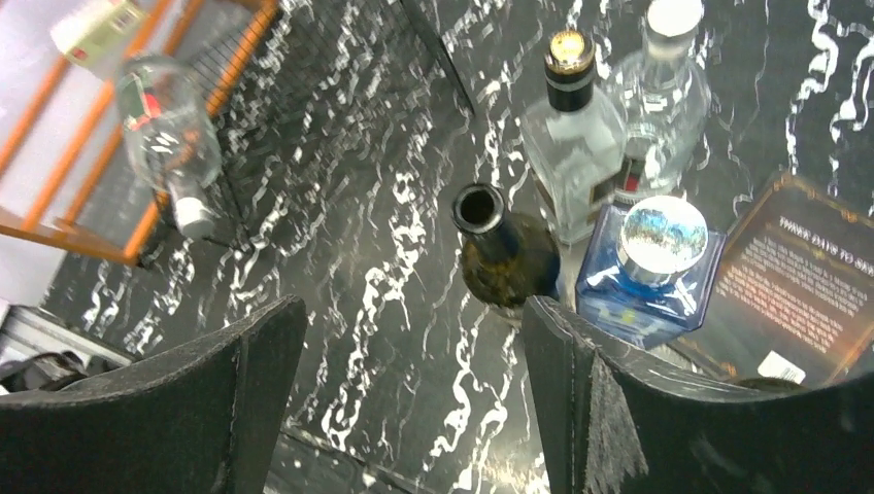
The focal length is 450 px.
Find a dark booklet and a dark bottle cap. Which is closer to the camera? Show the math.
Dark booklet: at (787, 328), depth ≈ 41.3 cm
Dark bottle cap: at (572, 46), depth ≈ 25.5 cm
Comparison: 25.5 < 41.3
Answer: dark bottle cap
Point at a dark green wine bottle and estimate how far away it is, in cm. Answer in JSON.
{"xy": [511, 262], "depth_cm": 29.4}
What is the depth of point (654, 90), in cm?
34.3
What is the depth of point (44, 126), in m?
0.594
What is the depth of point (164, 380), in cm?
7.7
